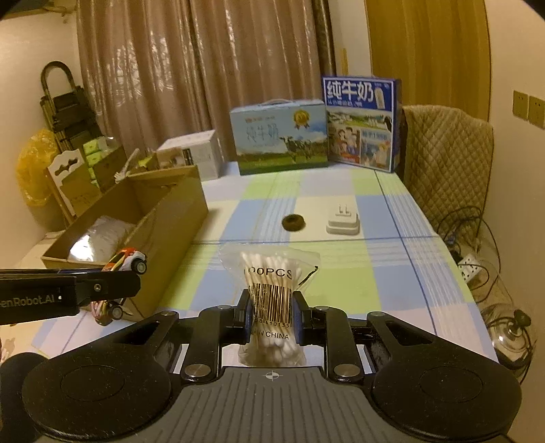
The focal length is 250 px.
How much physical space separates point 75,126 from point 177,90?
0.898 meters

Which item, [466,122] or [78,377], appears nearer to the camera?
[78,377]

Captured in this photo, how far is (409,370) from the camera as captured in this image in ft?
0.170

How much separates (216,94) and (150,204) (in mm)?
1186

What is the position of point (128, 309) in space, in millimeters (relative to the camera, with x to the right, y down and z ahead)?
(-221, 113, 338)

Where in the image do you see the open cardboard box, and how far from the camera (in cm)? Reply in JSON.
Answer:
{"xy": [177, 208], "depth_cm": 46.5}

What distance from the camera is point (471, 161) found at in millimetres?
690

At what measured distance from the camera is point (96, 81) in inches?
55.23

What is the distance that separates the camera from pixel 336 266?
1.395 ft

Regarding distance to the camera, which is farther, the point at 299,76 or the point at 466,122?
the point at 299,76

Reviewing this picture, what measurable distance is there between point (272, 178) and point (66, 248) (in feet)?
1.896

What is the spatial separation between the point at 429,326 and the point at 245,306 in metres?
0.315

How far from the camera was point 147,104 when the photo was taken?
1516mm

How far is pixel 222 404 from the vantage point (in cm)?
4.6

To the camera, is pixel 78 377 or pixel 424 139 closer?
pixel 78 377

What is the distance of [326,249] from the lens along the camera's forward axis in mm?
463

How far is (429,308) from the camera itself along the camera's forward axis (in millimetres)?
317

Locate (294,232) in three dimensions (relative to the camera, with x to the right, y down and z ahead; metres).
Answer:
(0.046, -0.008, 0.517)

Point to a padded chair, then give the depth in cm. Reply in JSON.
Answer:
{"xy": [446, 153], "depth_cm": 69.7}
